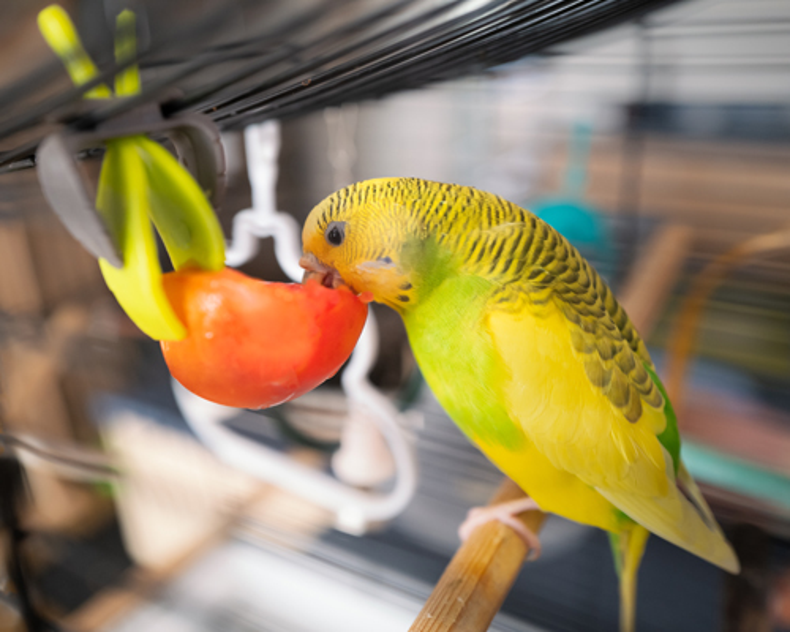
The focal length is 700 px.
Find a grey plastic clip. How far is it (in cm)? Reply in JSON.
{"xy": [130, 124], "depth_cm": 14.4}
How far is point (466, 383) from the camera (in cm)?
22.4
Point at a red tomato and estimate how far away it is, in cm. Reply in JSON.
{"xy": [258, 335], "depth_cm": 16.5}
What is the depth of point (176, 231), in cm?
16.7
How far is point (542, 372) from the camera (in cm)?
21.3
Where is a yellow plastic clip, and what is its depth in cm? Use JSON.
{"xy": [142, 193], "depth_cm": 15.0}
